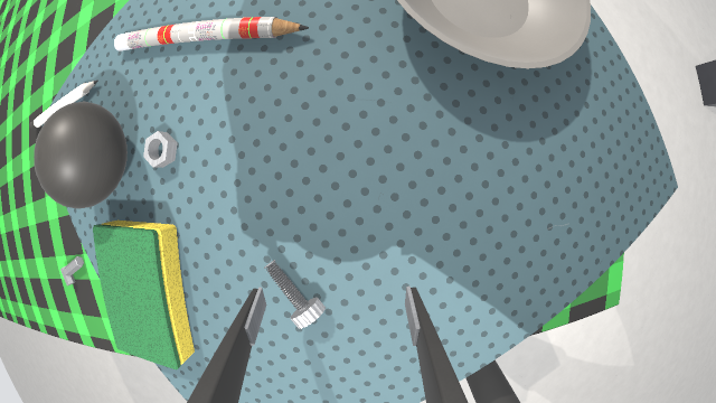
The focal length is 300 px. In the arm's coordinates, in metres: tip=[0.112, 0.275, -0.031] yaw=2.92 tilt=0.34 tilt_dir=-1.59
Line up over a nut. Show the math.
Nut: at (154, 147)
Spot straight below the gripper: (342, 273)
Error right in the picture ≈ -0.117 m
Error up in the picture ≈ 0.075 m
Picture right, in the arm's axes = (cos(yaw), sin(yaw)) = (cos(2.92), sin(2.92)) = (-0.976, 0.220)
Picture up, in the arm's axes = (-sin(yaw), cos(yaw)) = (-0.220, -0.976)
Move = error right × picture right + error up × picture up = -0.117 × (-0.976, 0.220) + 0.075 × (-0.220, -0.976) = (0.098, -0.099) m
Goal = tip + move = (0.112, 0.275) + (0.098, -0.099) = (0.210, 0.176) m
Length of the move = √(0.098² + (-0.099)²) = 0.139 m
Lined up to begin with (within 0.02 m)? 0.139 ≥ 0.02, so no
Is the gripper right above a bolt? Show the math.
Bolt: at (303, 308)
Spot straight below the gripper: (342, 273)
Error right in the picture ≈ -0.020 m
Error up in the picture ≈ -0.016 m
Picture right, in the arm's axes = (cos(yaw), sin(yaw)) = (cos(2.92), sin(2.92)) = (-0.976, 0.220)
Picture up, in the arm's axes = (-sin(yaw), cos(yaw)) = (-0.220, -0.976)
Move = error right × picture right + error up × picture up = -0.020 × (-0.976, 0.220) + (-0.016) × (-0.220, -0.976) = (0.023, 0.011) m
Goal = tip + move = (0.112, 0.275) + (0.023, 0.011) = (0.135, 0.286) m
Length of the move = √(0.023² + 0.011²) = 0.025 m
Lined up (within 0.02 m)? 0.025 ≥ 0.02, so no
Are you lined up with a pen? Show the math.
Pen: at (66, 100)
Spot straight below the gripper: (342, 273)
Error right in the picture ≈ -0.226 m
Error up in the picture ≈ 0.124 m
Picture right, in the arm's axes = (cos(yaw), sin(yaw)) = (cos(2.92), sin(2.92)) = (-0.976, 0.220)
Picture up, in the arm's axes = (-sin(yaw), cos(yaw)) = (-0.220, -0.976)
Move = error right × picture right + error up × picture up = -0.226 × (-0.976, 0.220) + 0.124 × (-0.220, -0.976) = (0.193, -0.171) m
Goal = tip + move = (0.112, 0.275) + (0.193, -0.171) = (0.305, 0.104) m
Length of the move = √(0.193² + (-0.171)²) = 0.258 m
Lined up (within 0.02 m)? 0.258 ≥ 0.02, so no
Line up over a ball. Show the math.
Ball: at (79, 155)
Spot straight below the gripper: (342, 273)
Error right in the picture ≈ -0.135 m
Error up in the picture ≈ 0.070 m
Picture right, in the arm's axes = (cos(yaw), sin(yaw)) = (cos(2.92), sin(2.92)) = (-0.976, 0.220)
Picture up, in the arm's axes = (-sin(yaw), cos(yaw)) = (-0.220, -0.976)
Move = error right × picture right + error up × picture up = -0.135 × (-0.976, 0.220) + 0.070 × (-0.220, -0.976) = (0.116, -0.098) m
Goal = tip + move = (0.112, 0.275) + (0.116, -0.098) = (0.228, 0.177) m
Length of the move = √(0.116² + (-0.098)²) = 0.152 m
Lined up to begin with (within 0.02 m)? 0.152 ≥ 0.02, so no
